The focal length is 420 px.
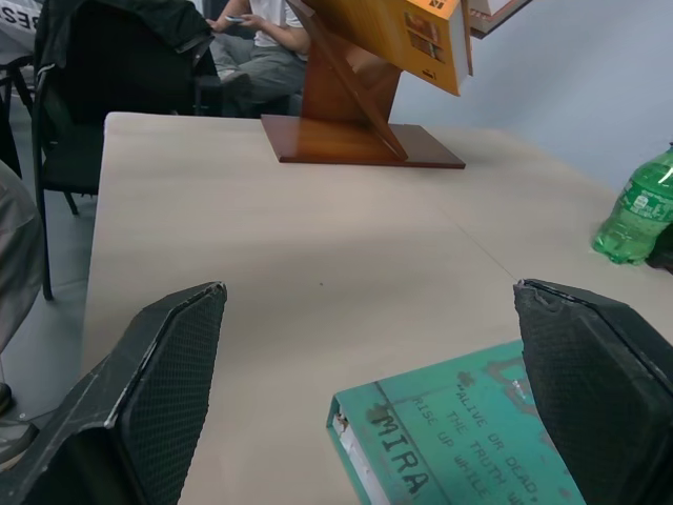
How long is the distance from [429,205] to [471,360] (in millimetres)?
277

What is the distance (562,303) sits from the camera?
8.2cm

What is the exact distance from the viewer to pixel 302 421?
25.3cm

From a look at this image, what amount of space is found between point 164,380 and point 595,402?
0.073m

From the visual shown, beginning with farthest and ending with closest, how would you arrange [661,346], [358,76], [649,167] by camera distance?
[358,76] > [649,167] > [661,346]

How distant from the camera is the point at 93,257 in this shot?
0.347 m

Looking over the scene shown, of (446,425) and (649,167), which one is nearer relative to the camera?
(446,425)

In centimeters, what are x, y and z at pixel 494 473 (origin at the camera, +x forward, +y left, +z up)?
(21.3, -8.6, -11.6)

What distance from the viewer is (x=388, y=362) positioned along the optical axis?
0.301 m

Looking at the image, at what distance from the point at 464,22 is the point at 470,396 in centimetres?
35.2

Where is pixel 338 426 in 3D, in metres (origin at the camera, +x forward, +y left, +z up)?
(0.243, -0.005, -0.103)

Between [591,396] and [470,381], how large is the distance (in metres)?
0.202

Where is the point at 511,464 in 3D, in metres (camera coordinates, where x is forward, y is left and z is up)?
(0.219, -0.098, -0.114)

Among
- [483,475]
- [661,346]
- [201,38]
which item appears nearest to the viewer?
[661,346]

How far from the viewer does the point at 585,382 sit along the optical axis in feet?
0.238

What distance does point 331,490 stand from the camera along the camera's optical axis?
0.222 m

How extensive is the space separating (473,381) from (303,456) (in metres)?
0.115

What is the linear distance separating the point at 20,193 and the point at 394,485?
78.1 centimetres

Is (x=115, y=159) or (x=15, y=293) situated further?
(x=15, y=293)

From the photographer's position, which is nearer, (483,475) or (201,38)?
(483,475)

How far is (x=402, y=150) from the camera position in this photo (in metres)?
0.598

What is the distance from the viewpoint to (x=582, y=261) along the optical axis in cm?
47.0

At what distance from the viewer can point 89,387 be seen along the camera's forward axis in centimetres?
6.2
